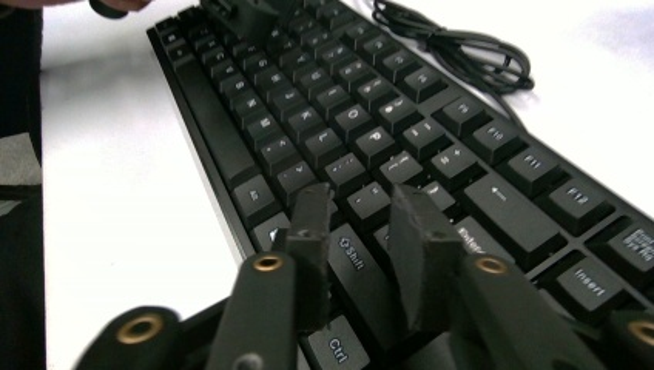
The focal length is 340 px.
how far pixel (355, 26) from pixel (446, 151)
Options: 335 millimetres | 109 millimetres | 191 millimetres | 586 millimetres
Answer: 109 millimetres
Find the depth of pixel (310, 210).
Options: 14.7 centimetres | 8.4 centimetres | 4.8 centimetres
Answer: 8.4 centimetres
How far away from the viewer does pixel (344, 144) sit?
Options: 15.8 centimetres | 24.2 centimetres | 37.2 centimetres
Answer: 15.8 centimetres
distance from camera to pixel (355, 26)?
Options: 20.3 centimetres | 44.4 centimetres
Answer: 20.3 centimetres
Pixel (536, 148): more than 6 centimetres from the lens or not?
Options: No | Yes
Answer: Yes
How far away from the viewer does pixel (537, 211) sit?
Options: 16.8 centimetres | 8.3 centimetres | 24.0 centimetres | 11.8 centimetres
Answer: 11.8 centimetres
